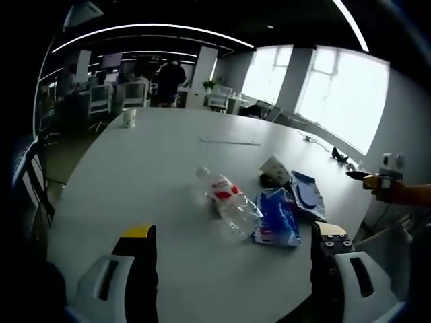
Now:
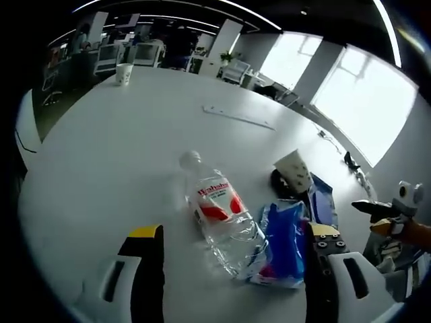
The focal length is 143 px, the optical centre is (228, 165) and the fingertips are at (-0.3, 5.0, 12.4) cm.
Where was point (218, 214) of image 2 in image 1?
[225, 195]
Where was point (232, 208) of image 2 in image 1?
[233, 190]
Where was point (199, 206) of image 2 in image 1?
[214, 194]
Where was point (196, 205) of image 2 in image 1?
[212, 194]
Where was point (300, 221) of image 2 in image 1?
[286, 203]
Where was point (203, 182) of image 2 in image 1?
[214, 181]
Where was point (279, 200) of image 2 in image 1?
[266, 190]
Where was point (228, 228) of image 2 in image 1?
[233, 202]
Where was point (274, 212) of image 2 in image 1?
[264, 198]
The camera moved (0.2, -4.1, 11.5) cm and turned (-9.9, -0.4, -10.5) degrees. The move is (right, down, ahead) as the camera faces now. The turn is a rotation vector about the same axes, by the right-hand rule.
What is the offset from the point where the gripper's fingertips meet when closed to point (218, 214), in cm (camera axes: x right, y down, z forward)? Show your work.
Match in image 1: (225, 195)
Lens distortion: small
Corrected for the turn = (225, 195) rotated by (9.9, 0.4, 10.5) degrees = (223, 169)
Parallax in y = 169 − 214 = -45 px
Pixels from centre = 169 − 165 = 4 px
Depth = (focal length × move down − pixels from centre × move ahead) ÷ parallax = (143 × (-4.1) − 4 × 11.5) ÷ (-45) = (-586.3 − 46) ÷ (-45) = -632.3 ÷ (-45) = 14.1 cm
Right of the camera ≈ -1.1 cm
Down from the camera ≈ 5.0 cm
Offset = (right, down, depth) − fingertips = (-1.1, 5.0, 14.1) − (-0.3, 5.0, 12.4) = (-0.8, 0.0, 1.7) cm
Would closing now pinch that exact spot? no
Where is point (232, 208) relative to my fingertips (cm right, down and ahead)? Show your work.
Match in image 1: (233, 190)
Lens distortion: small
Corrected for the turn = (233, 190) rotated by (9.9, 0.4, 10.5) degrees = (232, 166)
Parallax in y = 166 − 208 = -42 px
Pixels from centre = 166 − 165 = 1 px
Depth = (focal length × move down − pixels from centre × move ahead) ÷ parallax = (143 × (-4.1) − 1 × 11.5) ÷ (-42) = (-586.3 − 11.5) ÷ (-42) = -597.8 ÷ (-42) = 14.2 cm
Right of the camera = (x − centre x) × depth ÷ focal length = (232 − 228) × 14.2 ÷ 143 = 0.4 cm
Down from the camera = (y − centre y) × depth ÷ focal length = (208 − 165) × 14.2 ÷ 143 = 4.3 cm
Offset = (right, down, depth) − fingertips = (0.4, 4.3, 14.2) − (-0.3, 5.0, 12.4) = (0.7, -0.7, 1.8) cm
Would closing now pinch that exact spot? no
